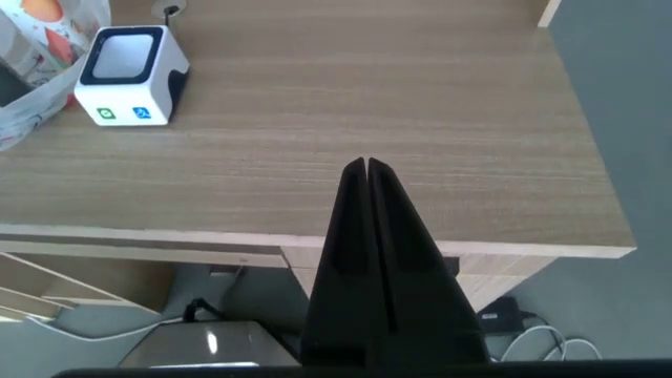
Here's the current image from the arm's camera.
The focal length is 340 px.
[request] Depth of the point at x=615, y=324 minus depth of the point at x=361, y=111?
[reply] 21.7 inches behind.
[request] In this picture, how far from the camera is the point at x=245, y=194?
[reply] Estimated at 14.7 inches.
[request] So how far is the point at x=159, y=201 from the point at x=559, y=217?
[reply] Just about 16.7 inches.
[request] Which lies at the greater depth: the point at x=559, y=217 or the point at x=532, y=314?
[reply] The point at x=532, y=314.
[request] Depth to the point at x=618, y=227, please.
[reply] Approximately 13.6 inches.
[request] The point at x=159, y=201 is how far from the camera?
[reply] Somewhere near 14.7 inches.
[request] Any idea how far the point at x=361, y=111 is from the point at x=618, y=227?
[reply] They're about 11.8 inches apart.
